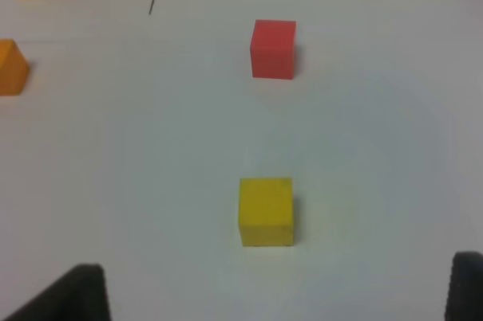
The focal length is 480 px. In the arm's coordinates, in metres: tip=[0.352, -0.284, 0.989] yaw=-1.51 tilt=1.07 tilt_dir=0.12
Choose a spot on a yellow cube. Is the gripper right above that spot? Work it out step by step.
Yellow cube: pixel (265, 211)
Spot straight below the gripper: below the picture
Offset right in the picture ≈ -0.009 m
Offset up in the picture ≈ 0.139 m
Picture right, in the arm's axes = (cos(yaw), sin(yaw)) = (cos(-1.51), sin(-1.51)) = (0.061, -0.998)
Picture up, in the arm's axes = (-sin(yaw), cos(yaw)) = (0.998, 0.061)
Move = offset right * picture right + offset up * picture up = -0.009 * (0.061, -0.998) + 0.139 * (0.998, 0.061) = (0.138, 0.017) m
Goal = tip + move = (0.352, -0.284) + (0.138, 0.017) = (0.490, -0.267) m
Length of the move = sqrt(0.138^2 + 0.017^2) = 0.139 m
Lined up (within 0.02 m)? 0.139 >= 0.02, so no
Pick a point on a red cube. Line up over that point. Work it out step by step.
Red cube: pixel (273, 48)
Spot straight below the gripper: below the picture
Offset right in the picture ≈ 0.005 m
Offset up in the picture ≈ 0.314 m
Picture right, in the arm's axes = (cos(yaw), sin(yaw)) = (cos(-1.51), sin(-1.51)) = (0.061, -0.998)
Picture up, in the arm's axes = (-sin(yaw), cos(yaw)) = (0.998, 0.061)
Move = offset right * picture right + offset up * picture up = 0.005 * (0.061, -0.998) + 0.314 * (0.998, 0.061) = (0.314, 0.014) m
Goal = tip + move = (0.352, -0.284) + (0.314, 0.014) = (0.666, -0.270) m
Length of the move = sqrt(0.314^2 + 0.014^2) = 0.314 m
Already lined up (within 0.02 m)? 0.314 >= 0.02, so no
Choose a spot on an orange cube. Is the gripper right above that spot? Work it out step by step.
Orange cube: pixel (9, 67)
Spot straight below the gripper: below the picture
Offset right in the picture ≈ -0.248 m
Offset up in the picture ≈ 0.318 m
Picture right, in the arm's axes = (cos(yaw), sin(yaw)) = (cos(-1.51), sin(-1.51)) = (0.061, -0.998)
Picture up, in the arm's axes = (-sin(yaw), cos(yaw)) = (0.998, 0.061)
Move = offset right * picture right + offset up * picture up = -0.248 * (0.061, -0.998) + 0.318 * (0.998, 0.061) = (0.302, 0.267) m
Goal = tip + move = (0.352, -0.284) + (0.302, 0.267) = (0.654, -0.017) m
Length of the move = sqrt(0.302^2 + 0.267^2) = 0.403 m
Lined up (within 0.02 m)? 0.403 >= 0.02, so no
